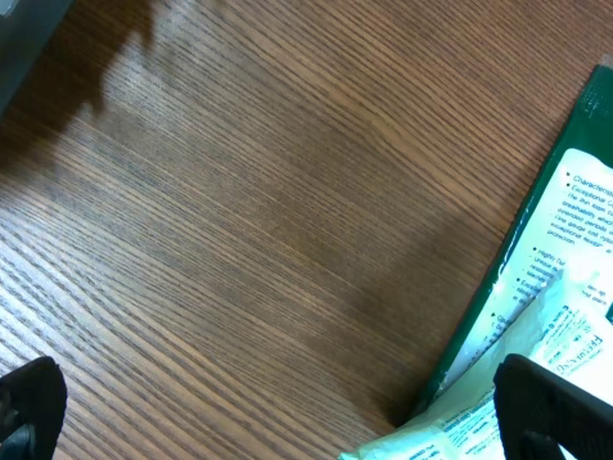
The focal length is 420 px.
In the tool frame, the up-or-down offset from the tool line to the green packet at [603, 204] is 0.5 centimetres up.
In this image, the green packet at [603, 204] sits on the gripper's right.
The green packet at [603, 204] lies at roughly 17.6 centimetres from the camera.
